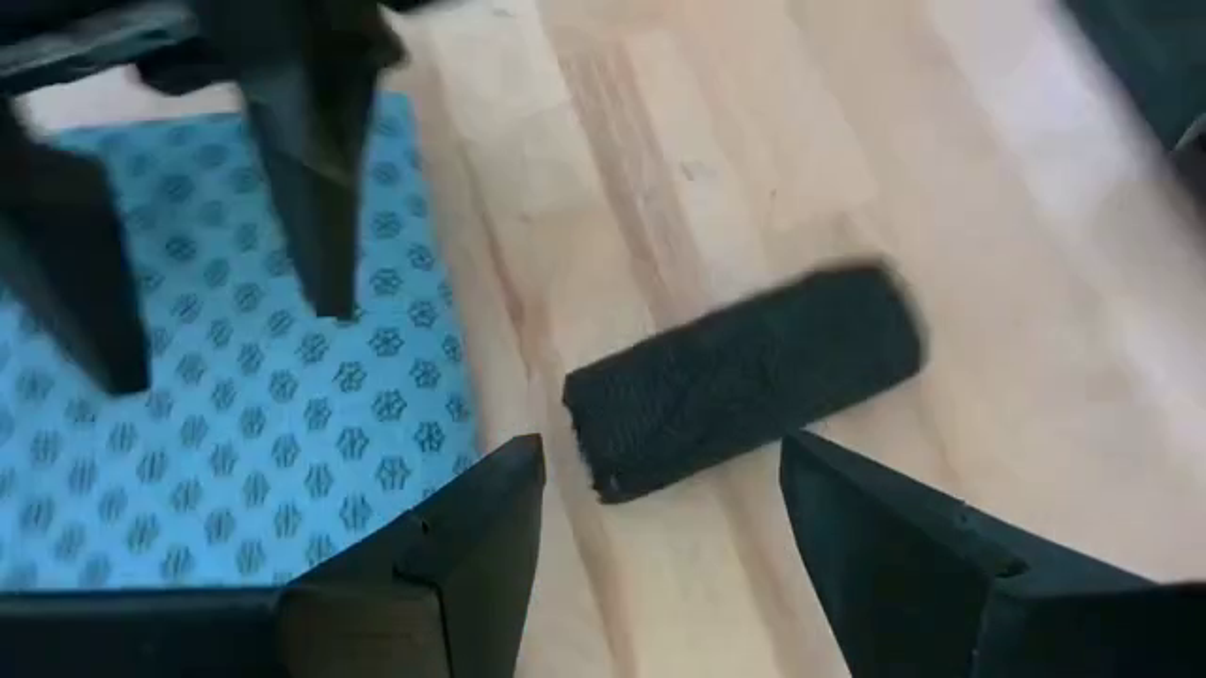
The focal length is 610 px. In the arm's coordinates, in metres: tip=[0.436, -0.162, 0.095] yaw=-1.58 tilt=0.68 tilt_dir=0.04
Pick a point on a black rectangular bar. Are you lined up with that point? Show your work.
Black rectangular bar: pixel (745, 375)
Going straight down, the gripper lands at: (654, 497)
Offset right in the image ≈ 0.029 m
Offset up in the image ≈ 0.034 m
Image right, in the arm's axes = (cos(yaw), sin(yaw)) = (cos(-1.58), sin(-1.58)) = (-0.009, -1.000)
Image up, in the arm's axes = (-sin(yaw), cos(yaw)) = (1.000, -0.009)
Move = offset right · image right + offset up · image up = 0.029 · (-0.009, -1.000) + 0.034 · (1.000, -0.009) = (0.034, -0.029) m
Target = tip + move = (0.436, -0.162) + (0.034, -0.029) = (0.470, -0.191) m
Length of the move = √(0.034² + (-0.029)²) = 0.045 m
Lined up (within 0.02 m)? 0.045 ≥ 0.02, so no
